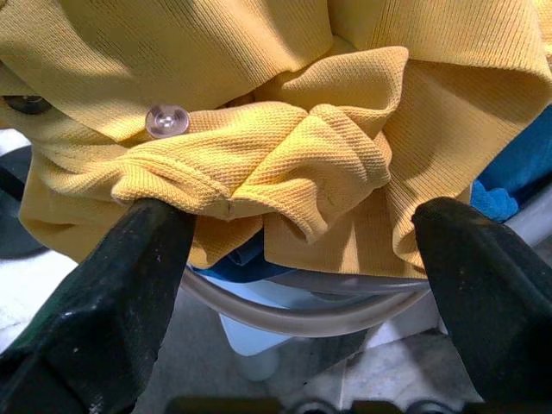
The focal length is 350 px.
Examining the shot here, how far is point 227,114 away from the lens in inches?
3.65

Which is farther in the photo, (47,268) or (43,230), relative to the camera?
(47,268)

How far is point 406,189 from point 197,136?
72 millimetres

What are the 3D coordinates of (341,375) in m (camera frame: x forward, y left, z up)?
(0.665, -0.129, -0.336)

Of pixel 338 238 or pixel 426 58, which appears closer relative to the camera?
pixel 426 58

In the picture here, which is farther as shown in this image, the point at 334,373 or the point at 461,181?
the point at 334,373

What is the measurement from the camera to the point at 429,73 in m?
0.098

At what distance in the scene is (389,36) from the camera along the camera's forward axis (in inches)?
3.98

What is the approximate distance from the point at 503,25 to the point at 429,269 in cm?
6.4

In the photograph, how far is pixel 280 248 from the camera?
0.133 m

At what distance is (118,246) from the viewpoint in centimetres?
6.6

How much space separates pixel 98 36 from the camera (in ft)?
0.335

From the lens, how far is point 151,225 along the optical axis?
7.3 cm

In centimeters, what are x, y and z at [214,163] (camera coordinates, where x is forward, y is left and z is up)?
(8.2, 1.4, 0.9)

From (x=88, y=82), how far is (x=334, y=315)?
183 millimetres

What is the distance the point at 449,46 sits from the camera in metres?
0.088

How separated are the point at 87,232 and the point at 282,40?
4.24 inches
